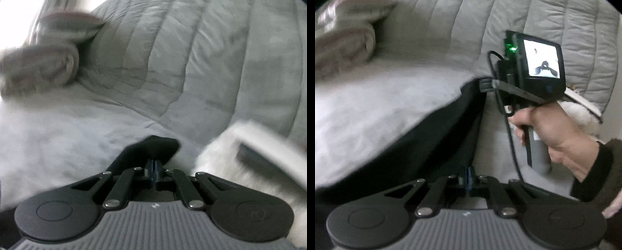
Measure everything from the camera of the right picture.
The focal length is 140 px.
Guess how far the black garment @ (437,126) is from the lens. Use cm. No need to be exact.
21 centimeters
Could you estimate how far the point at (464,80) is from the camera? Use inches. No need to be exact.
13 inches
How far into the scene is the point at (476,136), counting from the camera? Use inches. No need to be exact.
8 inches
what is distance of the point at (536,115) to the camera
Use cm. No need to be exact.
14 centimeters
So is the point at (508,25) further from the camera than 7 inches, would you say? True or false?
true
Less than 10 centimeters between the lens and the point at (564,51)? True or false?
false
